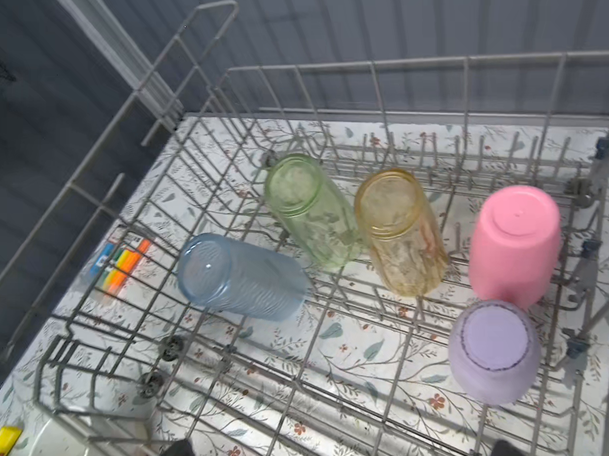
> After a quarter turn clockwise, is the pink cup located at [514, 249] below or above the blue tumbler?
below
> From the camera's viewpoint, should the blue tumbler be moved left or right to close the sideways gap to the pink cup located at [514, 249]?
right
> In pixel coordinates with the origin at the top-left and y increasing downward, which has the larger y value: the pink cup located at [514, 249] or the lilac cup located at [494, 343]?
the lilac cup
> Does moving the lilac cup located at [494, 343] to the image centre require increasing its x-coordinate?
no
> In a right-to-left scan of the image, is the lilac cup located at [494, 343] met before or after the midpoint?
before
